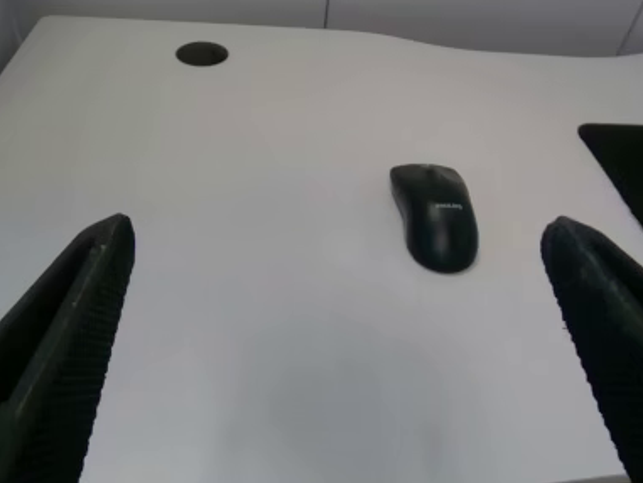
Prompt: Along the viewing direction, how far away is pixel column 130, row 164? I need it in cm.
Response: 46.7

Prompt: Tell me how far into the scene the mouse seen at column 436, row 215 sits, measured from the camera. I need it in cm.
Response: 41.2

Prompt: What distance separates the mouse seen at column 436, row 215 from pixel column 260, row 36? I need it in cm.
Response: 37.8

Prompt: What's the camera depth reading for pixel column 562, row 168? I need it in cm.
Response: 52.8

